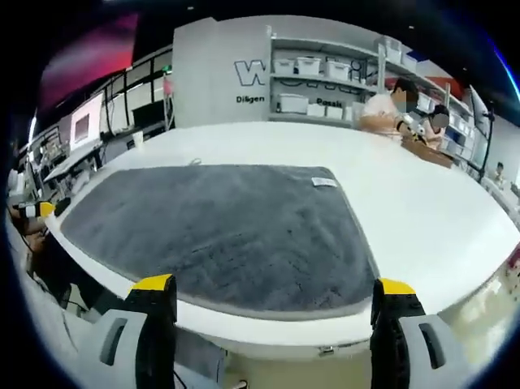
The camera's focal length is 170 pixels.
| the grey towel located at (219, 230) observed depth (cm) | 22.8 |
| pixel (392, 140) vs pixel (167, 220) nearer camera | pixel (167, 220) |
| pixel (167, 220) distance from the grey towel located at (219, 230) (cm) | 10.0 |
